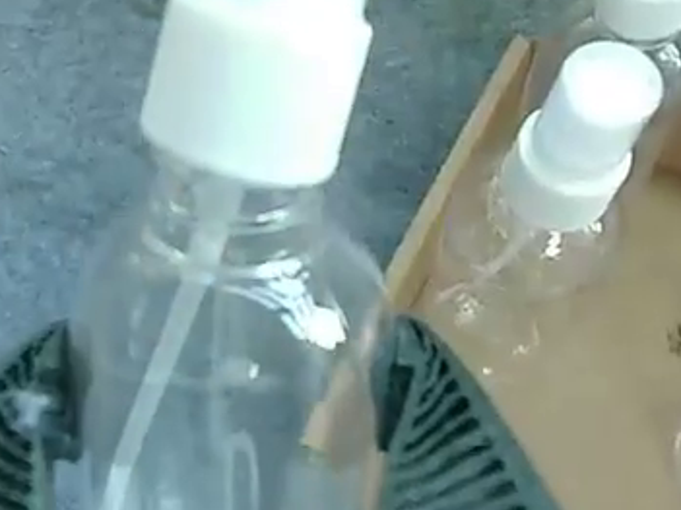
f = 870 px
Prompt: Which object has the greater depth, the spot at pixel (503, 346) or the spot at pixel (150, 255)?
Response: The spot at pixel (503, 346) is the more distant one.

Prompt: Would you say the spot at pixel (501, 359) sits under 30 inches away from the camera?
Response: Yes.

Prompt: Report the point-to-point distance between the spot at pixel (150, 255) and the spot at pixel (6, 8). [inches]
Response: Best guess: 11.5 inches.

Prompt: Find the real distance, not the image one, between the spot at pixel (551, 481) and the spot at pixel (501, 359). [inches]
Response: Close to 1.5 inches.

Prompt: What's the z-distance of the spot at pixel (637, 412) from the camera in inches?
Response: Looks like 10.9 inches.

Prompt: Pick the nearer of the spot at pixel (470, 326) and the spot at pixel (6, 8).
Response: The spot at pixel (470, 326), by the look of it.

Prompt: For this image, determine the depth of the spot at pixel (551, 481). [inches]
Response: 10.6 inches, roughly.

